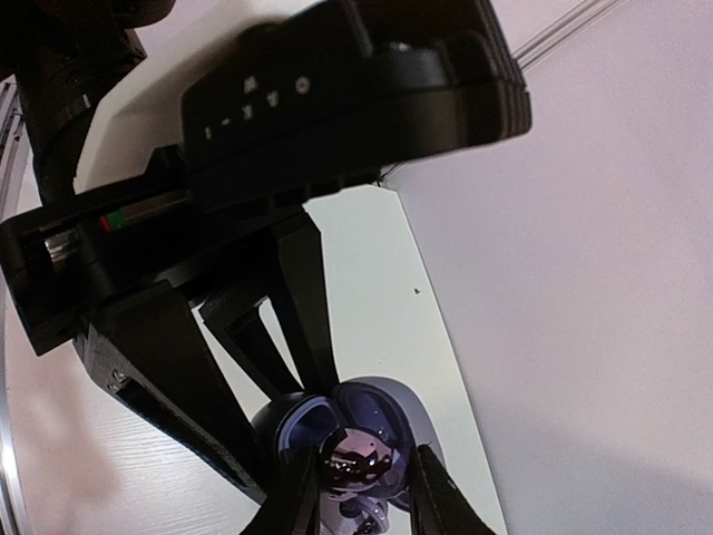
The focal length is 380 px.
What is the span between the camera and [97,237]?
73 millimetres

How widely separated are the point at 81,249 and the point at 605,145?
2.188 feet

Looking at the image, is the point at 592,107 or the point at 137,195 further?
the point at 592,107

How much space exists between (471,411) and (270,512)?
68.9cm

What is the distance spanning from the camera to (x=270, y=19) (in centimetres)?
4.5

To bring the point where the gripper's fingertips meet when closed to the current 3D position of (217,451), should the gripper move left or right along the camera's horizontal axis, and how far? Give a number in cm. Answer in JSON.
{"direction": "left", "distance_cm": 4.1}

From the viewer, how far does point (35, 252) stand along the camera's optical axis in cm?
6.5

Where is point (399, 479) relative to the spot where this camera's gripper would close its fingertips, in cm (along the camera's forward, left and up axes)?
(-0.1, -1.0, -0.6)

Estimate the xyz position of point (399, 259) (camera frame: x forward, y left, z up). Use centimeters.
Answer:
(72.7, -7.9, 1.4)

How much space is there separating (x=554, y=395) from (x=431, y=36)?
2.174ft

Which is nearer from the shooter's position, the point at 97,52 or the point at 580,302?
the point at 97,52

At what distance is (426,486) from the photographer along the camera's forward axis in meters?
0.071

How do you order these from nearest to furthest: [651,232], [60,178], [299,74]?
[299,74] < [60,178] < [651,232]

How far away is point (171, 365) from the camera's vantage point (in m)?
0.080

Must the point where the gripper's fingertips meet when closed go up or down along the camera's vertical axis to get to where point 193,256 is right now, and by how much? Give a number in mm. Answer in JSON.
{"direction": "up", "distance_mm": 55}

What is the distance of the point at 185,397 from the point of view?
8.2cm

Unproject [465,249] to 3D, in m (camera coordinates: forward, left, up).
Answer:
(0.705, -0.203, 0.033)

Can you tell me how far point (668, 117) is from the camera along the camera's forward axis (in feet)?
1.392

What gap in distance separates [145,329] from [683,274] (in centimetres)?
63.1

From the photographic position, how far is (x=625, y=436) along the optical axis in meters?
0.462

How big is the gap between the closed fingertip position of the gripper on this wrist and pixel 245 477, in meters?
0.034

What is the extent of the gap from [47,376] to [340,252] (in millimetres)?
463

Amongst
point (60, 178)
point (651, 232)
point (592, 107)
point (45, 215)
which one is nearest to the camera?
point (45, 215)

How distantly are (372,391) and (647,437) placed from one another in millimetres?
602

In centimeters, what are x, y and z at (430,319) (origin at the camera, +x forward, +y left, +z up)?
(70.7, -13.7, -10.0)

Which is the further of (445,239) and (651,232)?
(445,239)

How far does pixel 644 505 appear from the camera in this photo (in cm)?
41.4
